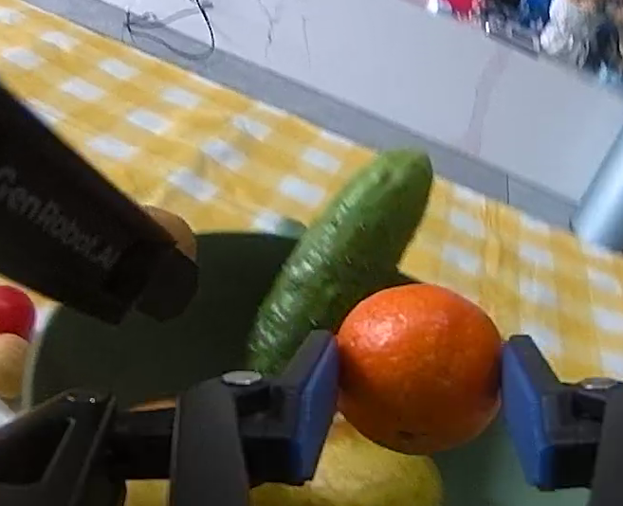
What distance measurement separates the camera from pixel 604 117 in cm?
164.8

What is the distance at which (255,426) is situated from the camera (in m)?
0.10

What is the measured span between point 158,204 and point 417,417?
0.32 meters

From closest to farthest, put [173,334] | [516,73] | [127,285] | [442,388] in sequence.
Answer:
[127,285] → [442,388] → [173,334] → [516,73]

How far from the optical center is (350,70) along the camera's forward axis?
174.3 cm

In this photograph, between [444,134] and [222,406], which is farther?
[444,134]

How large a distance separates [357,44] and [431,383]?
166.3 centimetres

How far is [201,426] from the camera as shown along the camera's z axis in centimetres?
8.8

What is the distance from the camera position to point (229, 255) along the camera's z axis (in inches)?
11.40

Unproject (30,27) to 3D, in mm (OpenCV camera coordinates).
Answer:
(-252, -188, 568)

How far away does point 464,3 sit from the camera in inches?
67.75

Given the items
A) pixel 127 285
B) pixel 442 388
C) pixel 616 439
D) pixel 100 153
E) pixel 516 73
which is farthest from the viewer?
pixel 516 73

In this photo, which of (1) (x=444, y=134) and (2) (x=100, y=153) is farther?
(1) (x=444, y=134)

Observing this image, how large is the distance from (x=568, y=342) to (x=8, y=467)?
1.432 feet

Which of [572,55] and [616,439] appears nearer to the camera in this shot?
[616,439]

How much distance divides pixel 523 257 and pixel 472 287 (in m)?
0.08

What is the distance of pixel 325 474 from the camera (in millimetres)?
239

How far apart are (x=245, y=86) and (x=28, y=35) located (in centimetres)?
113.4

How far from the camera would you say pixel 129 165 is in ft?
1.50

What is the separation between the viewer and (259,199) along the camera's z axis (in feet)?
1.57

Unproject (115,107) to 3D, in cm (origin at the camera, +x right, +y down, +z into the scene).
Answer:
(-15.0, -10.6, 51.5)

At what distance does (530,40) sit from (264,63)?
0.69 m

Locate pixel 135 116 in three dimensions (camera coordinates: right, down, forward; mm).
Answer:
(-133, -99, 512)
